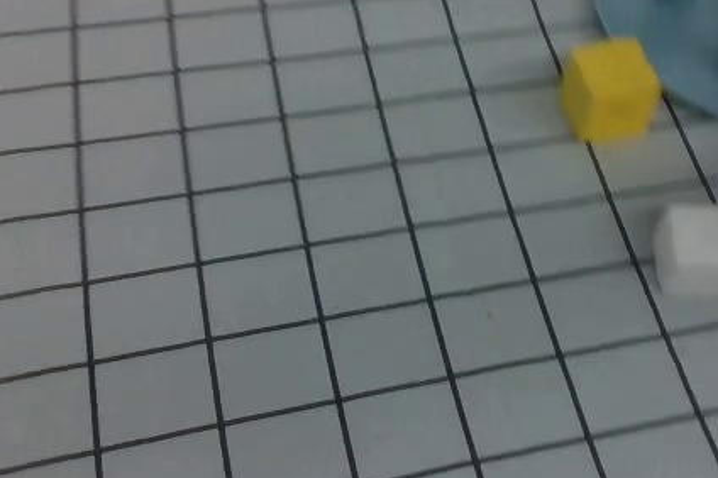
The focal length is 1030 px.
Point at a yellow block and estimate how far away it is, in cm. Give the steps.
Pixel: (610, 90)
Opposite edges: (601, 41), (618, 138)
Size in the image = √((618 - 601)² + (138 - 41)²) = 98 px
Physical size ≈ 4.7 cm
Depth = focal length × physical size / size in the image = 1030 × 4.7 / 98 = 49.4 cm
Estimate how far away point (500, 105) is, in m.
0.540
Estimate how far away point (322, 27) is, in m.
0.575
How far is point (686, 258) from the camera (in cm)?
44.1
